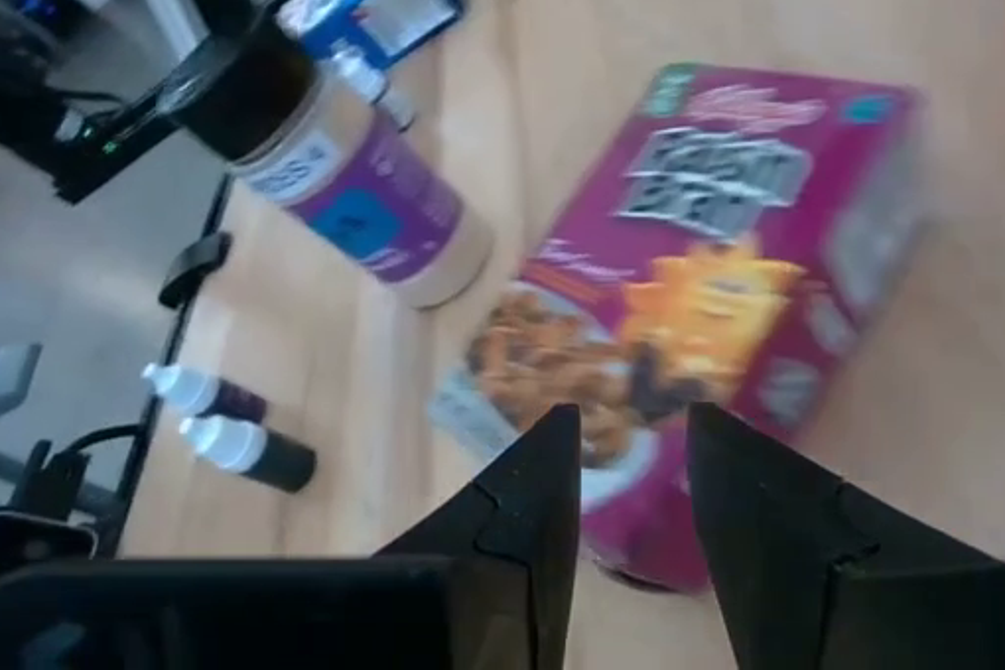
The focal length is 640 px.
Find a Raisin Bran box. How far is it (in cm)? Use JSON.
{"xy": [698, 286], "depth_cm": 14.0}
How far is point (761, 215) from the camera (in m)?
0.140
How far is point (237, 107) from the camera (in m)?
0.178
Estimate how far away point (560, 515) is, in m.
0.075
